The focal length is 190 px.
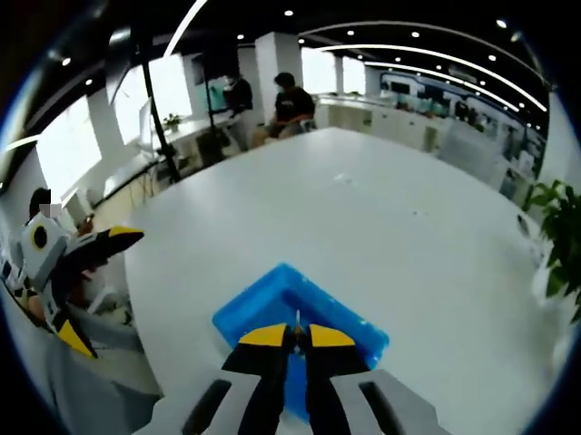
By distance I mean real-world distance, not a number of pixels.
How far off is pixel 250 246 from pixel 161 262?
0.658 ft

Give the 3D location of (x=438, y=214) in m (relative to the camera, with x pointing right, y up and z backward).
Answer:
(0.362, 0.042, -0.387)

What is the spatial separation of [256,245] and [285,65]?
394.0cm

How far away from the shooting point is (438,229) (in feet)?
1.138

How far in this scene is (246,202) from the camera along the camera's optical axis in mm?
461

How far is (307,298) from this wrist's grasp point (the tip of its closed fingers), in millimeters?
120

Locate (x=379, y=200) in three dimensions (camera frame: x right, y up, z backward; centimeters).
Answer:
(20.6, 7.4, -43.5)

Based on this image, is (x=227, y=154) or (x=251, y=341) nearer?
(x=251, y=341)

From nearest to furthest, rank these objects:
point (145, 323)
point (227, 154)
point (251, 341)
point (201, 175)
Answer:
point (251, 341) < point (145, 323) < point (201, 175) < point (227, 154)

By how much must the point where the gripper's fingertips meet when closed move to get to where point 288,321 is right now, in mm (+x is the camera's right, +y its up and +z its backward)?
(-13, -59, -112)

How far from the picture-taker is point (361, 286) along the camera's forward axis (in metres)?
0.272

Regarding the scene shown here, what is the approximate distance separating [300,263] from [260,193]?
0.249 metres

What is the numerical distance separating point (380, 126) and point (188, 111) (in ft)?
11.831

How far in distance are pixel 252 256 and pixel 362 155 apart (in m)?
0.579

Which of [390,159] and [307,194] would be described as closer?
[307,194]

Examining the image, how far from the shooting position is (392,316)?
22.8 centimetres

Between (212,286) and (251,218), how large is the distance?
17.6cm

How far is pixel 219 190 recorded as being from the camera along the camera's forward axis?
521 mm

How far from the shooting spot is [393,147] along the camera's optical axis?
0.761m

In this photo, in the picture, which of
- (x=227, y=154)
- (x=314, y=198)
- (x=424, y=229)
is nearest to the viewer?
(x=424, y=229)

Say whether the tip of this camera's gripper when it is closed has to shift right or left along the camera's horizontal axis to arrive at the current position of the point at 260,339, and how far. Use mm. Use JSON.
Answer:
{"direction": "left", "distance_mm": 21}

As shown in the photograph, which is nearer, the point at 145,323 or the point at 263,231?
the point at 145,323

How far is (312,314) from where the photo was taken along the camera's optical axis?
9.43 inches

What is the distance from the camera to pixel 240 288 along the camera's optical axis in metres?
0.283

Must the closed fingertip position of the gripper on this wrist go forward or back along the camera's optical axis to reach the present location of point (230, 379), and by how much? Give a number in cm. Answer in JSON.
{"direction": "back", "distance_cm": 7.7}

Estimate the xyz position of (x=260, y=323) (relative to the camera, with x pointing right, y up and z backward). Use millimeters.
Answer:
(-45, -125, -236)

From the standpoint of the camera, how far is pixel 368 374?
5.0cm
